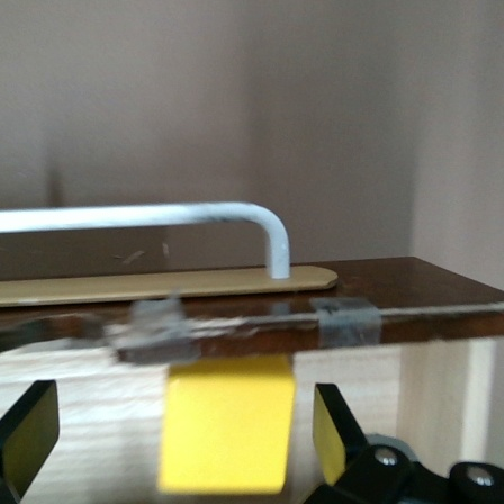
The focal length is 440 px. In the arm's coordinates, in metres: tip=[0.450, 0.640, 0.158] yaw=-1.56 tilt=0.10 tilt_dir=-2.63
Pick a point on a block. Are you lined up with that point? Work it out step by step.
Block: pixel (227, 423)
Spot straight below the gripper: (190, 393)
Error right in the picture: about 0.014 m
Error up in the picture: about -0.014 m
Picture right, in the arm's axes = (cos(yaw), sin(yaw)) = (cos(-1.56), sin(-1.56)) = (0.011, -1.000)
Picture up, in the arm's axes = (-sin(yaw), cos(yaw)) = (1.000, 0.011)
Move = error right * picture right + error up * picture up = 0.014 * (0.011, -1.000) + (-0.014) * (1.000, 0.011) = (-0.014, -0.014) m
Target = tip + move = (0.450, 0.640) + (-0.014, -0.014) = (0.436, 0.626) m
Length of the move = sqrt((-0.014)^2 + (-0.014)^2) = 0.01980 m
Lined up (within 0.02 m)? 0.01980 < 0.02, so yes
